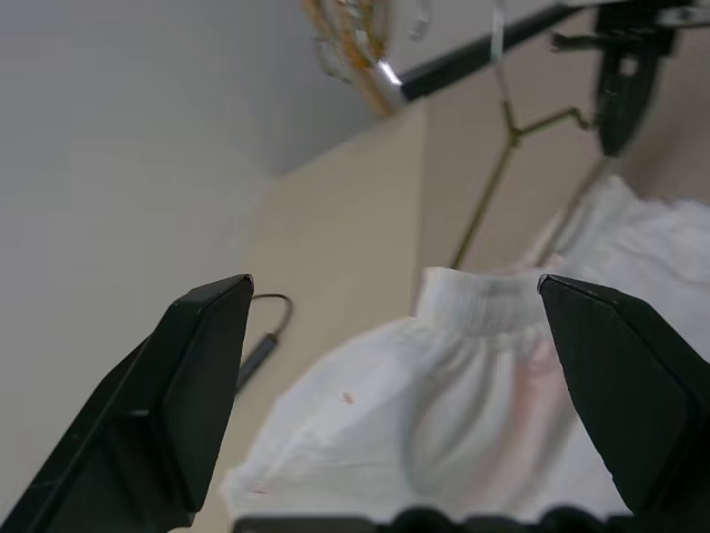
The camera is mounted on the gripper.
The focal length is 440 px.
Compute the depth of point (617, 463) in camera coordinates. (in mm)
Looks like 77 mm.
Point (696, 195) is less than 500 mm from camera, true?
yes
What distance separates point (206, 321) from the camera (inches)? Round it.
Depth: 3 in.
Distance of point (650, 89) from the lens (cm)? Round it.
The depth is 29 cm.
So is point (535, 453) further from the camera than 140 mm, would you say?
yes
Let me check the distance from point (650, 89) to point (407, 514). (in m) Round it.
I'd say 0.34 m.
